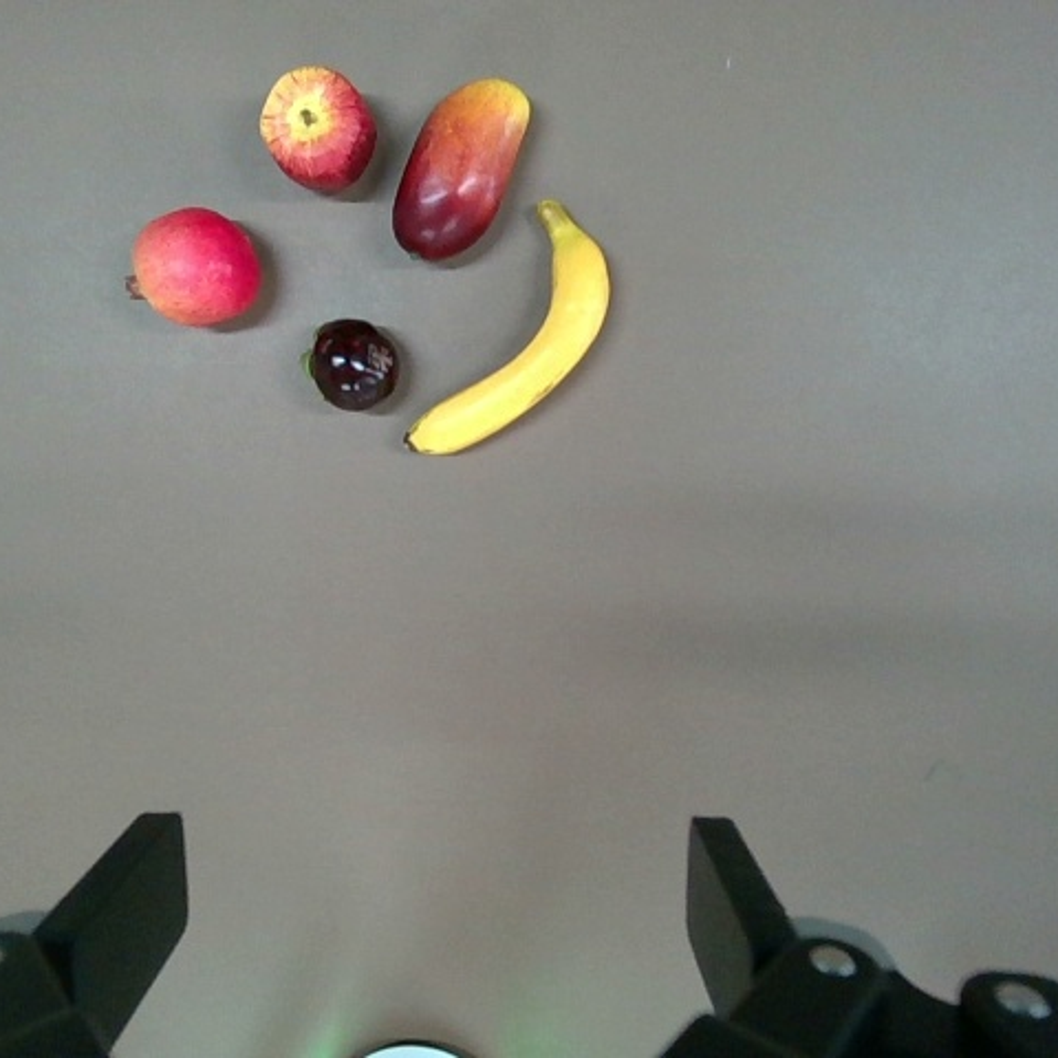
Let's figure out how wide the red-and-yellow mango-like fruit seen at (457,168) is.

approximately 6.4 centimeters

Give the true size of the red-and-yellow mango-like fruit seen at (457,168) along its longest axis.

approximately 11.7 centimeters

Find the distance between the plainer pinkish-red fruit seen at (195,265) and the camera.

approximately 54.1 centimeters

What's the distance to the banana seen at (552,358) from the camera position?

approximately 56.5 centimeters

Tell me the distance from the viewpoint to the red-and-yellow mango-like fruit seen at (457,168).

approximately 52.8 centimeters

